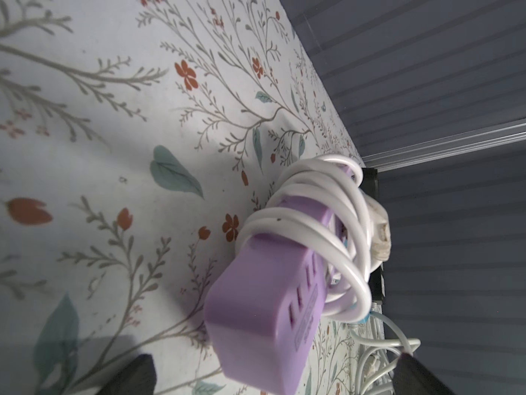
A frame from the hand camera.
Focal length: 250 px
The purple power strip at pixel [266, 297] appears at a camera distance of 9.2 cm.
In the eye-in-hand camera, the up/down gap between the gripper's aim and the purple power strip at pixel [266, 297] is 2.4 cm up.
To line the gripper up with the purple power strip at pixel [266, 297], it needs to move 0.2 cm left.
